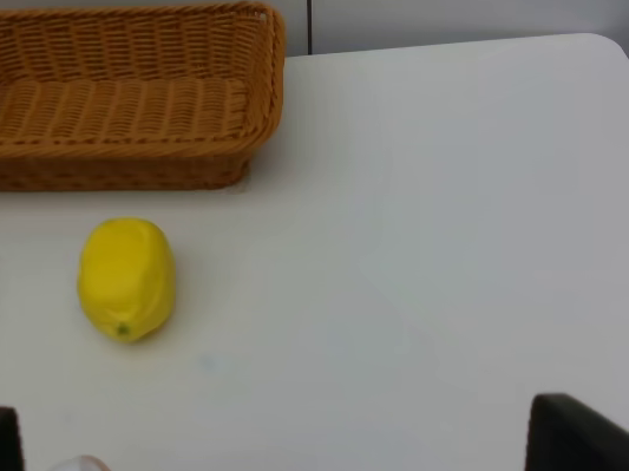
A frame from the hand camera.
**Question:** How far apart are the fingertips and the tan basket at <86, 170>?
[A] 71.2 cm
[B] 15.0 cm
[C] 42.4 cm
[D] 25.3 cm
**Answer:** C

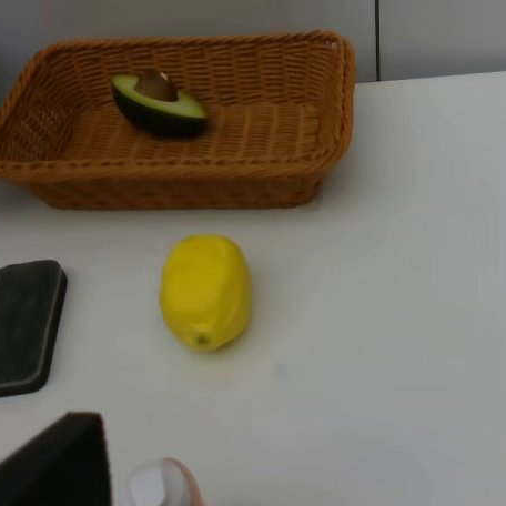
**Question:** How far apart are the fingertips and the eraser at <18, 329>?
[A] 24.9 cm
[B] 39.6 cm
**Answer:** B

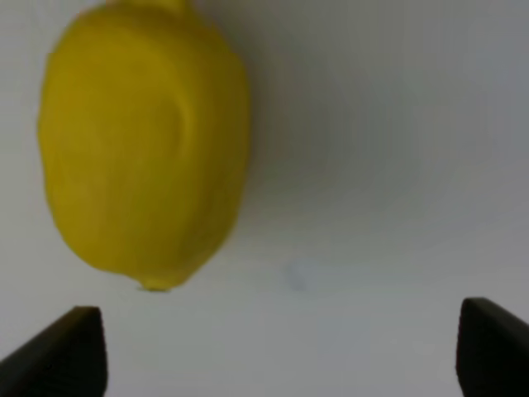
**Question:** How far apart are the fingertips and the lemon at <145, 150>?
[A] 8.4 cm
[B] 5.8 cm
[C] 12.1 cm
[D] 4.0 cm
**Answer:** B

